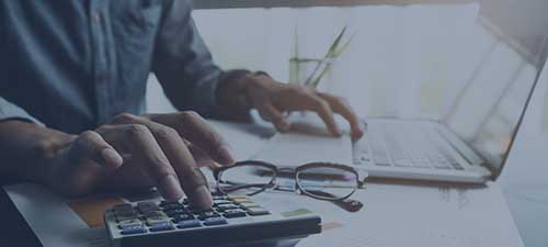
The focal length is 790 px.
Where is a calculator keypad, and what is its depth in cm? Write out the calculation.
Position in the image: (182, 214)
Endpoints: (116, 220), (266, 210)
Span in pixels = sqrt((266 - 116)^2 + (220 - 210)^2) = 150 px
Physical span ≈ 11.4 cm
Depth = focal length * physical span / span in pixels = 790 * 11.4 / 150 = 60.0 cm
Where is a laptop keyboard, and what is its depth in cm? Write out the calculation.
Position in the image: (408, 148)
Endpoints: (367, 137), (463, 168)
Span in pixels = sqrt((463 - 367)^2 + (168 - 137)^2) = 101 px
Physical span ≈ 10.7 cm
Depth = focal length * physical span / span in pixels = 790 * 10.7 / 101 = 83.7 cm
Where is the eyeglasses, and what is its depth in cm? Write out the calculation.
Position in the image: (293, 181)
Endpoints: (214, 175), (362, 186)
Span in pixels = sqrt((362 - 214)^2 + (186 - 175)^2) = 148 px
Physical span ≈ 13.7 cm
Depth = focal length * physical span / span in pixels = 790 * 13.7 / 148 = 73.1 cm
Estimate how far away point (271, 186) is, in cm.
71.1
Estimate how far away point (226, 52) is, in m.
1.24
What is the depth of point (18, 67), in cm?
93.3
